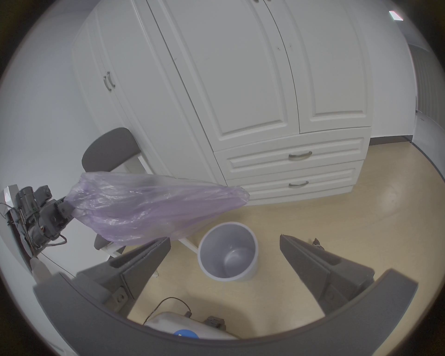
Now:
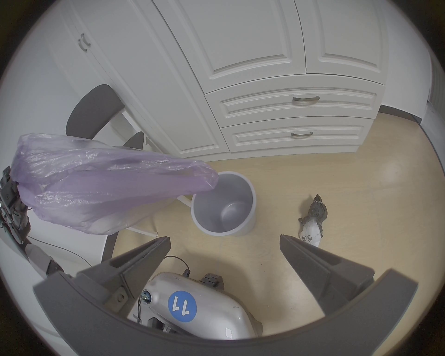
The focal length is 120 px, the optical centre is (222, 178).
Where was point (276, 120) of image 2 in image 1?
[275, 173]
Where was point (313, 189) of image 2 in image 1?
[312, 232]
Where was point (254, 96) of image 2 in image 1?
[256, 155]
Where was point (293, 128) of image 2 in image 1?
[290, 179]
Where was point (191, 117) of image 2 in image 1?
[200, 169]
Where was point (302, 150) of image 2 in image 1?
[300, 197]
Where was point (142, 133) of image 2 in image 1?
[154, 177]
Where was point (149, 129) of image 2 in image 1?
[160, 175]
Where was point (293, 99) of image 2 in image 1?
[289, 155]
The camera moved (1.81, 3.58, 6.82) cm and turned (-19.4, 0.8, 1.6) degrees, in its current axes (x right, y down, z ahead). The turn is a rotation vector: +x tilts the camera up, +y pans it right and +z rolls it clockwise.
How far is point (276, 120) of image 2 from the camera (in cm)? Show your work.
In image 1: (275, 173)
Lens distortion: too large to triangulate
Estimated depth ≈ 47.8 cm
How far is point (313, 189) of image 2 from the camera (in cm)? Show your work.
In image 1: (312, 232)
Lens distortion: too large to triangulate
Estimated depth ≈ 51.0 cm
